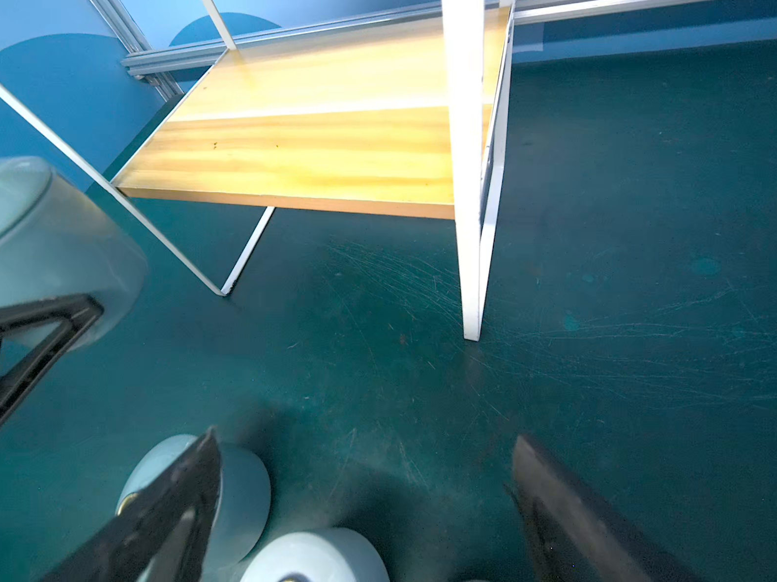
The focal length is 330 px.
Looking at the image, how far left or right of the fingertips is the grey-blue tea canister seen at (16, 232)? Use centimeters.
16 cm to the left.
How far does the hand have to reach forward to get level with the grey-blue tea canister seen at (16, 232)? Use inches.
Approximately 3 in.
